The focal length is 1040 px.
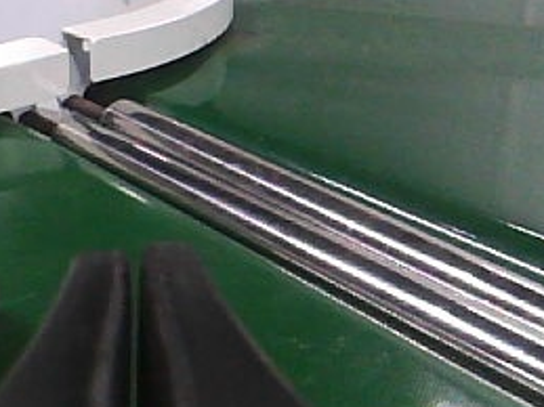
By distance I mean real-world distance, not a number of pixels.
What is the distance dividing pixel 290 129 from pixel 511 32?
32.2 cm

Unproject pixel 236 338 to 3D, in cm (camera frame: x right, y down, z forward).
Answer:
(-0.3, 1.2, 9.7)

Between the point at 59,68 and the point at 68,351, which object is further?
the point at 59,68

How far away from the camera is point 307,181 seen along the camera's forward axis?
0.615 meters

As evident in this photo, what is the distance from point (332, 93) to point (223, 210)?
0.214 meters

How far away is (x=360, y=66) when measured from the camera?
822 millimetres

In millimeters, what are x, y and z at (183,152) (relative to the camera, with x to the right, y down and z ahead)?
(-53, -31, 640)

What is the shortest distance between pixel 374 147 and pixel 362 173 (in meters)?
0.039

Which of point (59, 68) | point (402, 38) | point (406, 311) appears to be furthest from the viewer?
point (402, 38)

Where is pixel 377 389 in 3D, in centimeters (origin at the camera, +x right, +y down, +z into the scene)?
(4.1, 7.3, 44.3)

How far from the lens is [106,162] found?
2.043ft

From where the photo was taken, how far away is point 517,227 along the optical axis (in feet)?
1.928

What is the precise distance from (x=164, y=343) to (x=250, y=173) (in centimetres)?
52.3

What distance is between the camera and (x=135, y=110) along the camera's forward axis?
0.695 meters

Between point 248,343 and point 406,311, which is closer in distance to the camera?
point 248,343

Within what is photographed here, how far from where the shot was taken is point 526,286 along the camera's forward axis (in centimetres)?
52.8

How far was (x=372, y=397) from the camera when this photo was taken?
439 millimetres

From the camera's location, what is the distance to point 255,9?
951 mm

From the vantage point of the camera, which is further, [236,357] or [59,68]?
[59,68]

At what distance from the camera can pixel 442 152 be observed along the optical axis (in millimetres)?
671

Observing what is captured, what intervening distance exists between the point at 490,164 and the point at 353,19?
31.6 cm

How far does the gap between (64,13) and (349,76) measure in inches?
17.12

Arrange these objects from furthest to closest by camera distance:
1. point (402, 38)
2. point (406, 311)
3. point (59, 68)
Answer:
point (402, 38) > point (59, 68) > point (406, 311)
